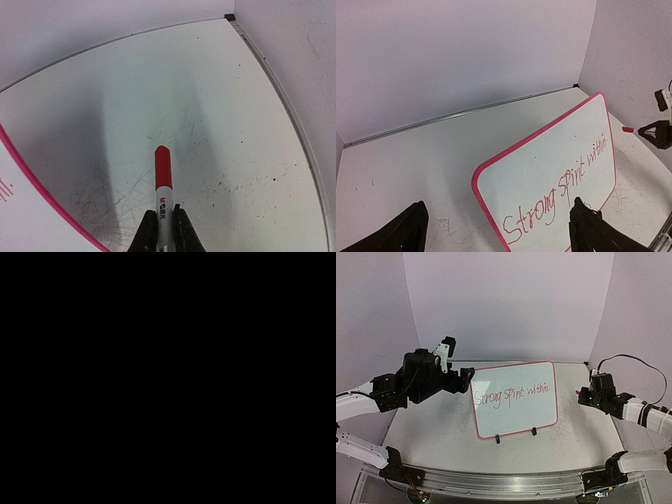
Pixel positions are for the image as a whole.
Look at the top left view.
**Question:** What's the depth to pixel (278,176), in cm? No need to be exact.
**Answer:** 23 cm

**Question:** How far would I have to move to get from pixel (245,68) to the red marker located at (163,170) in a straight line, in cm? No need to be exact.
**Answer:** 31 cm

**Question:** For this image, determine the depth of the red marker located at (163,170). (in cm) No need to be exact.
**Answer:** 12 cm

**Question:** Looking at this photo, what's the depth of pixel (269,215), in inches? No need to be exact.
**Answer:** 8 in

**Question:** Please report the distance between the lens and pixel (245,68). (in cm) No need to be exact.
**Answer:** 34 cm

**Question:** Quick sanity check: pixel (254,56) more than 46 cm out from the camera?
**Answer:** no

